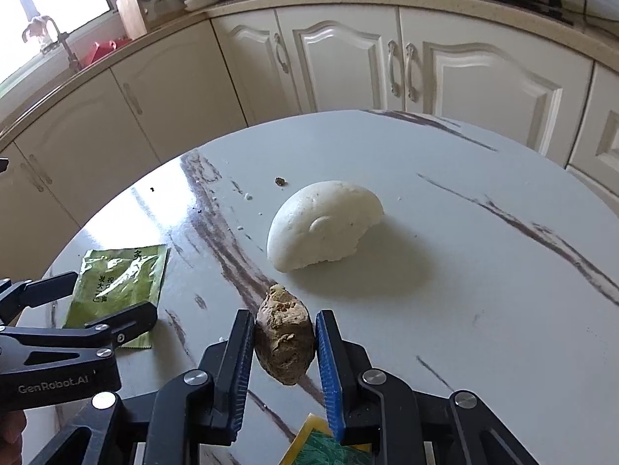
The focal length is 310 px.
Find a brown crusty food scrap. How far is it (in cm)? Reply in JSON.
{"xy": [285, 344], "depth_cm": 10.8}
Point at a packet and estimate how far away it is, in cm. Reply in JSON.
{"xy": [117, 279], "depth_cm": 20.8}
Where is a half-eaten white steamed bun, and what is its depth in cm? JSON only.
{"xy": [324, 225], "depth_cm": 15.7}
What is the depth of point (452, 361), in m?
0.126
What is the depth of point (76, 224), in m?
1.050
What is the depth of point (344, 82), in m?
0.751
